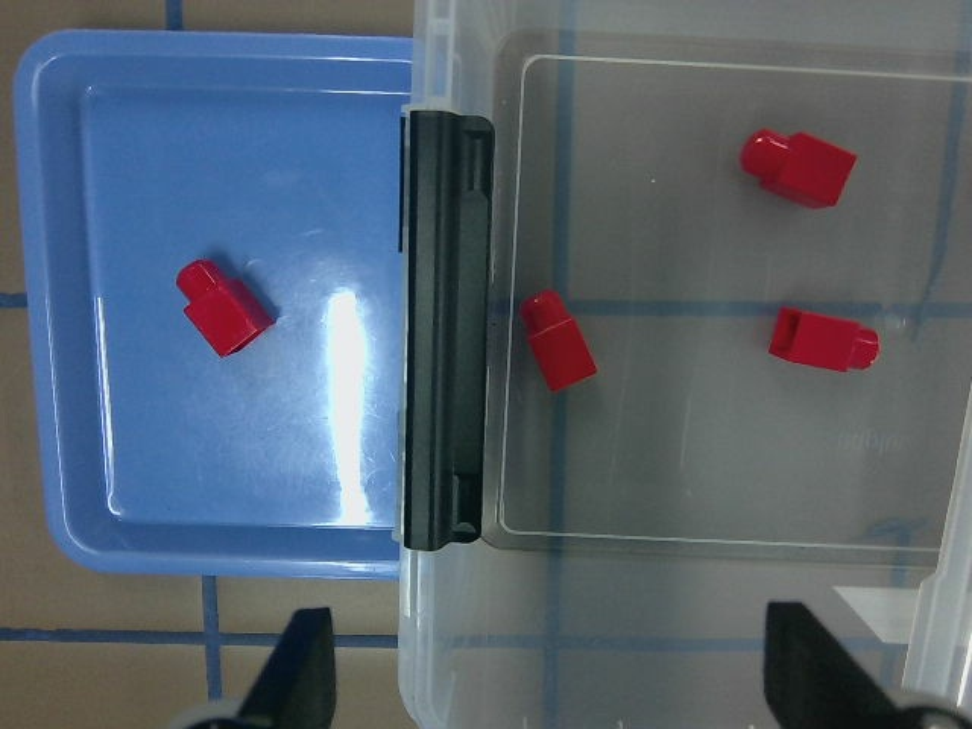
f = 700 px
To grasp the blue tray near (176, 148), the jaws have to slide left.
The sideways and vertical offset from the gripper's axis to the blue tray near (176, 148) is 8.2 inches to the left and 6.3 inches up.
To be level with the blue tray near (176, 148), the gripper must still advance 11.6 inches.
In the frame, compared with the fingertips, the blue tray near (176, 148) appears higher.
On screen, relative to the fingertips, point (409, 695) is lower.
